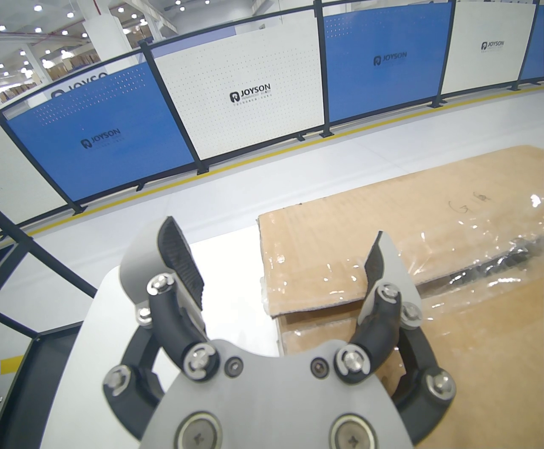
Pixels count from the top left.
please estimate depth for the spot at (236, 167)
Answer: 2.17 m
Give the depth of the spot at (363, 227) relative to the camera.
Answer: 0.15 m
How far back from the lens is the spot at (222, 198)?
Answer: 1.77 m
